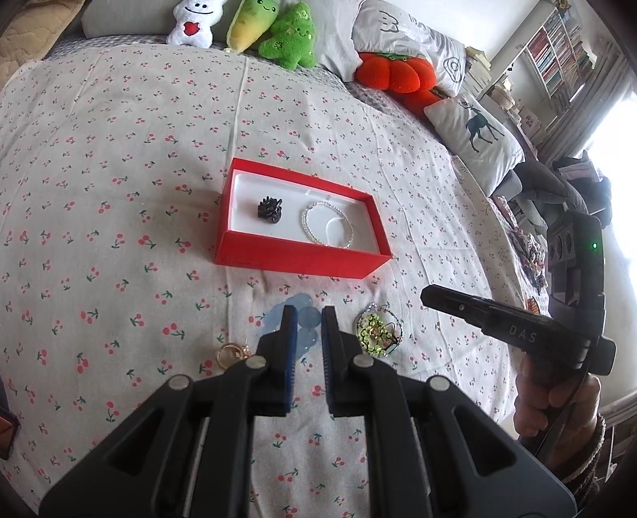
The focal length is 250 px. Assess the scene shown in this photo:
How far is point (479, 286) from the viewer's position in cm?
44.0

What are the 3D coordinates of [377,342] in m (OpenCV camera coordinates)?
(0.068, 0.095, 0.270)

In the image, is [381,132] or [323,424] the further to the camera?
[381,132]

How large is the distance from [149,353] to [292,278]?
16.0 cm

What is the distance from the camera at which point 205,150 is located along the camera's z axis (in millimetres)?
274

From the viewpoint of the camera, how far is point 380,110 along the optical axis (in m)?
0.646

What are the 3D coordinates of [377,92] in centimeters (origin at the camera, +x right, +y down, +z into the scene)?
(22.2, -60.0, 74.6)

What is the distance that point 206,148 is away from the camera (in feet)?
0.903

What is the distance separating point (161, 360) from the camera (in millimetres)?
159

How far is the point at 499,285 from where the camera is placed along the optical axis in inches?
18.27

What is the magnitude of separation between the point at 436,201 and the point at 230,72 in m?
0.514

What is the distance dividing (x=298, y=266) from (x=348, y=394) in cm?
19.2

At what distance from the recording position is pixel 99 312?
0.470 ft

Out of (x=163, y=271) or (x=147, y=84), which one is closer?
(x=163, y=271)

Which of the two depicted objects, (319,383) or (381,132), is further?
(381,132)

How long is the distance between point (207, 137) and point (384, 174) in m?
0.336

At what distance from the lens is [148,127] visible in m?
0.241

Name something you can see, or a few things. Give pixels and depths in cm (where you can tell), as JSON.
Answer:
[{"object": "gold ring", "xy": [230, 354]}, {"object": "pale blue bead bracelet", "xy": [308, 321]}, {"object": "silver bracelet", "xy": [327, 225]}, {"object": "black hair clip", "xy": [269, 209], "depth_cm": 22.8}, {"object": "red box", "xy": [301, 260], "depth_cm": 24.2}]
